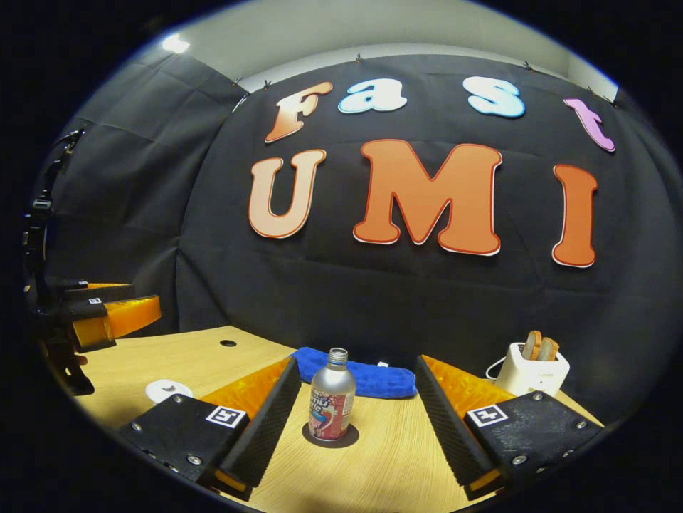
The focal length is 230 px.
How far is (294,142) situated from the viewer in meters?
0.699

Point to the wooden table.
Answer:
(389, 463)

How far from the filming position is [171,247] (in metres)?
0.827

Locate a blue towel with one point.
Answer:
(361, 380)

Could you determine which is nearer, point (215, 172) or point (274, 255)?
point (274, 255)

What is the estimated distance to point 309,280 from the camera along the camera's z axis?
0.631 m

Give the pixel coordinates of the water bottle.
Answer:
(331, 395)

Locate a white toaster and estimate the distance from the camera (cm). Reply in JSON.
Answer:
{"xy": [533, 368], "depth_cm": 22.9}

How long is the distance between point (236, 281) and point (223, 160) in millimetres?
630

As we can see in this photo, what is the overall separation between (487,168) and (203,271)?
40.80 inches

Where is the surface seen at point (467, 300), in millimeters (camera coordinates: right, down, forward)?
(280, 110, 447)

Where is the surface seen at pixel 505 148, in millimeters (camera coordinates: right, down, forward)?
(401, -313, 402)

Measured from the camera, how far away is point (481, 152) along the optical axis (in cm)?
42.8

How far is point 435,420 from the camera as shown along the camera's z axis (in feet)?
0.264

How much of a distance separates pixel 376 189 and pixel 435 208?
6.15 inches

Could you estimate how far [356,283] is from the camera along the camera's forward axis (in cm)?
56.5

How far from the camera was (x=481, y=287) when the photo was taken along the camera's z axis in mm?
432

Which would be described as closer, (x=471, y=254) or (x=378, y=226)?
(x=471, y=254)

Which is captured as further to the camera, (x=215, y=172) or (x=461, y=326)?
(x=215, y=172)

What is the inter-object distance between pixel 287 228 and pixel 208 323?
0.592 metres

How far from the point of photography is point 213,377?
0.385m

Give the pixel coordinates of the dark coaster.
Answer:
(334, 443)
